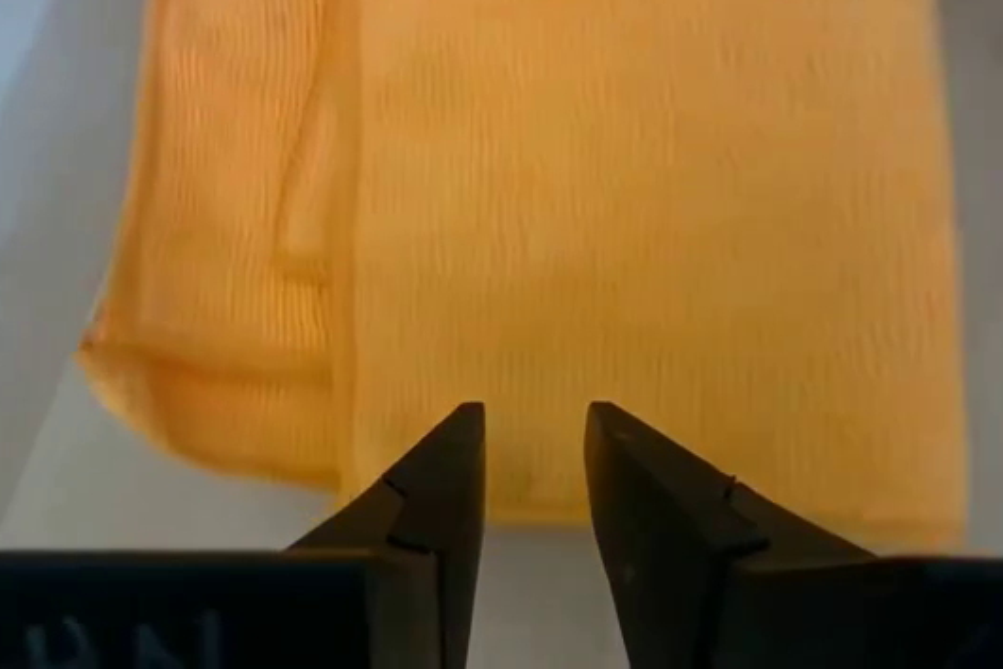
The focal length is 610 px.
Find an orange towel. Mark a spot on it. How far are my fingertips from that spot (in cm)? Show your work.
Where the fingertips would meet: pixel (532, 442), depth ≈ 11.0 cm
Orange towel: pixel (543, 199), depth ≈ 12.3 cm
Ahead = object depth - fingertip depth = 12.3 - 11.0 = 1.3 cm
Right of the fingertips ≈ 0.3 cm
Down from the fingertips ≈ -4.6 cm
Distance = sqrt(ahead^2 + right^2 + down^2) = sqrt(1.3^2 + 0.3^2 + (-4.6)^2) = 4.8 cm
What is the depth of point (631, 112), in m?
0.123
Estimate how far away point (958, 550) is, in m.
0.110
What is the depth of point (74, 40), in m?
0.155
